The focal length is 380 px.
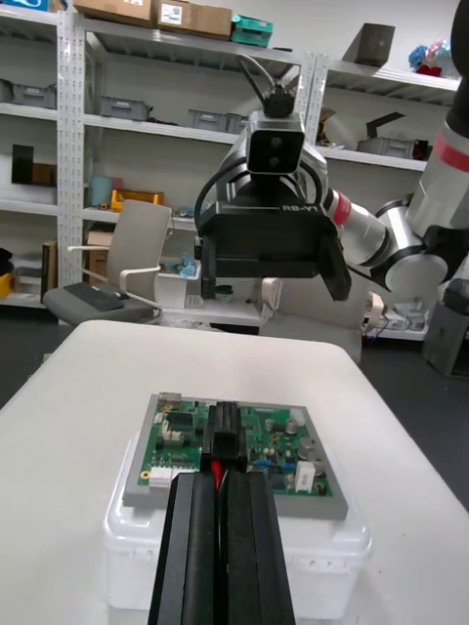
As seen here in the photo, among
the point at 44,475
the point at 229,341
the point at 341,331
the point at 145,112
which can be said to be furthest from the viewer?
the point at 145,112

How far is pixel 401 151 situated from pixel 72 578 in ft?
9.468

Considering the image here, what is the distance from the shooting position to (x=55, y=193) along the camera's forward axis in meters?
2.556

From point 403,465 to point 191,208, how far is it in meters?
2.543

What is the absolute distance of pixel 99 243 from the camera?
2.516 metres

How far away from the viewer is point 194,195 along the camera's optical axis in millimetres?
2854

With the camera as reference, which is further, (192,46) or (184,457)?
(192,46)

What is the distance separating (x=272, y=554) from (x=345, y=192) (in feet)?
10.315

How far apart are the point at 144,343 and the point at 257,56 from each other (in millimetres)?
2055

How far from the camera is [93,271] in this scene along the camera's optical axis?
7.577 feet

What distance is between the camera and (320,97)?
7.679ft

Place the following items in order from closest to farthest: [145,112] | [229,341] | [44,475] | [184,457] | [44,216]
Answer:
[184,457] → [44,475] → [229,341] → [145,112] → [44,216]

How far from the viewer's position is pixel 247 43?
219.9 cm

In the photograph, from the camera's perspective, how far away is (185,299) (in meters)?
2.772

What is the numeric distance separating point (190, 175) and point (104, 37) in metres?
0.957

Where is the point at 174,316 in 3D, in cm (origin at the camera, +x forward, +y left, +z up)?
(270.9, 40.0, -4.1)

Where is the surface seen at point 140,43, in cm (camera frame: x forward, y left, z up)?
(228.2, 54.8, 161.4)

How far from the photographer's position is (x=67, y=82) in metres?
2.265

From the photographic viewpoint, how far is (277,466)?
362mm

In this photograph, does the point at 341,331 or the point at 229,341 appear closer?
the point at 229,341

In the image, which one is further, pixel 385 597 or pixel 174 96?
pixel 174 96

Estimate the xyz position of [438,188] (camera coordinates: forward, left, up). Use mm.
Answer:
(412, -224, 133)

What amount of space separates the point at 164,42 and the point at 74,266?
1.420 metres
